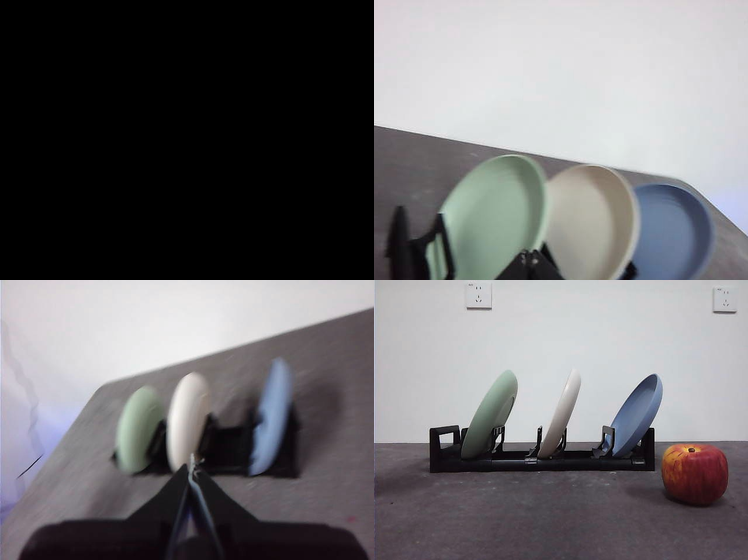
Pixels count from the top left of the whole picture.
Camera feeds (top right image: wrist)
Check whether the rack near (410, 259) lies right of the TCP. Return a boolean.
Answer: false
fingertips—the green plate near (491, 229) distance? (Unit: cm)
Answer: 32.5
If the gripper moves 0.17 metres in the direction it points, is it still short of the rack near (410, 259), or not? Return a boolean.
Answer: true
